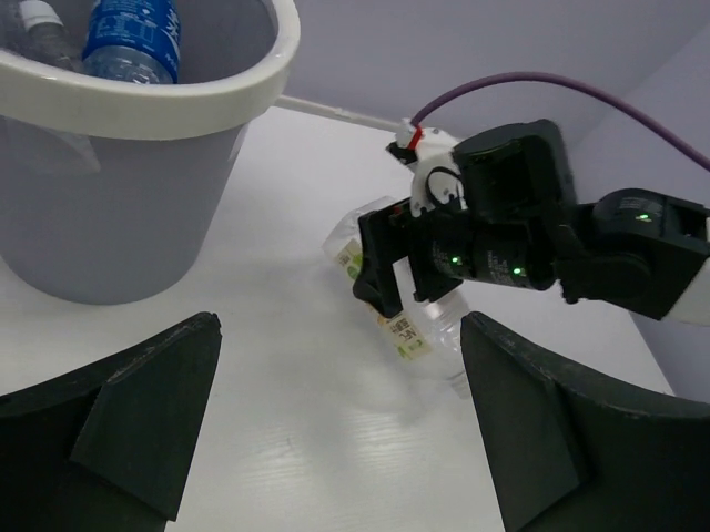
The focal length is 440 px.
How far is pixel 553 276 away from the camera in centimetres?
31.3

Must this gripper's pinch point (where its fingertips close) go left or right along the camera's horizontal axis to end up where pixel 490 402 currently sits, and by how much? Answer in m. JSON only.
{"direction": "right", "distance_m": 0.043}

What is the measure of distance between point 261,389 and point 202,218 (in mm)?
177

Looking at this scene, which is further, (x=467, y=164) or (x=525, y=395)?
(x=467, y=164)

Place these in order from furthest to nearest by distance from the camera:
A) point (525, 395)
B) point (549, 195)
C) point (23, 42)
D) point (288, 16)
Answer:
point (23, 42) > point (288, 16) > point (549, 195) > point (525, 395)

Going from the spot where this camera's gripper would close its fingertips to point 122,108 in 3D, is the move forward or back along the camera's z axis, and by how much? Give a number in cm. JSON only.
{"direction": "forward", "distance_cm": 6.4}

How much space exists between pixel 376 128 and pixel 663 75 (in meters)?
0.564

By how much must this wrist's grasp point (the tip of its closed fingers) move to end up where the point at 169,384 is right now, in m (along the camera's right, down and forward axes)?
(-0.042, 0.012, -0.040)

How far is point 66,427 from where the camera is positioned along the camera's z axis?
0.071m

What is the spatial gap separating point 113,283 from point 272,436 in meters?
0.201

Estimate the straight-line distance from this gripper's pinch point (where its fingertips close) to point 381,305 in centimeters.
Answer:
27.3

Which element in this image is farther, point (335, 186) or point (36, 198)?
point (335, 186)

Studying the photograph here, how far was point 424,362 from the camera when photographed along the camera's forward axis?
45.5 cm

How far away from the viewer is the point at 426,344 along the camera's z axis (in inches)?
17.29

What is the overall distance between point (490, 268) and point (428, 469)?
25.2 centimetres

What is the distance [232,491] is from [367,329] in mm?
227

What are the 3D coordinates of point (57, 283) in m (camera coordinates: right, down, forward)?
(-0.263, 0.009, 0.375)

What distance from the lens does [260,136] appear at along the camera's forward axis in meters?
0.629

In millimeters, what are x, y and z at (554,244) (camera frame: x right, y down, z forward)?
(129, -18, 285)

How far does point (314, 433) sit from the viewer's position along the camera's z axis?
431 millimetres

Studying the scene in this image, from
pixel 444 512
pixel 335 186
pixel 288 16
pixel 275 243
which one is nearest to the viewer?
pixel 288 16

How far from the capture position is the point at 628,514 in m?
0.065

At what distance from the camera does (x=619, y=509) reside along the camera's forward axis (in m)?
0.066

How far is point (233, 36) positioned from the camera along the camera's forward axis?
1.164ft

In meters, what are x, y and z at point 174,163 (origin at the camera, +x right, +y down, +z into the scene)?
(-0.118, -0.070, 0.277)

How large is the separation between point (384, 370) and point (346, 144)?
38.2 cm
